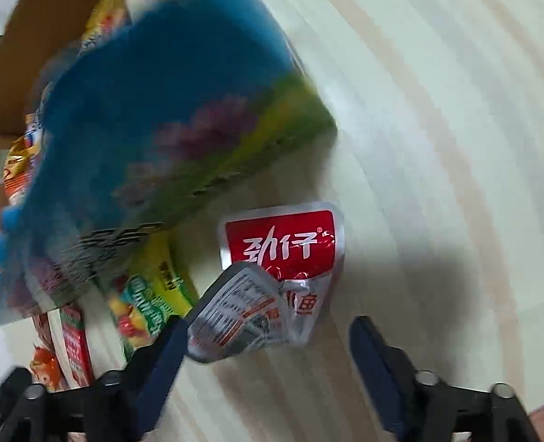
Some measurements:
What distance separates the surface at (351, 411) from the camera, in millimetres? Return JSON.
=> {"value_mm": 148}
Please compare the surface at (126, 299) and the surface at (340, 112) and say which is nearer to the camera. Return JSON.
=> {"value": "surface at (340, 112)"}
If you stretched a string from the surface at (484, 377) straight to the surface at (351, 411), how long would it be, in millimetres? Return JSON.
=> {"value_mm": 85}
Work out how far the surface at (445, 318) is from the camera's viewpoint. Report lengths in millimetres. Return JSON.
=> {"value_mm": 124}
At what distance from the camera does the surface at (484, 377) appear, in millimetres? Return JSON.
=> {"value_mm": 112}
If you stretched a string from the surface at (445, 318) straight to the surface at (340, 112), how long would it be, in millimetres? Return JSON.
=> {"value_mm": 120}
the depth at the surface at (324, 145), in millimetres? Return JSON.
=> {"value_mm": 147}
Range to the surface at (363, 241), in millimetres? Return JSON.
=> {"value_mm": 141}
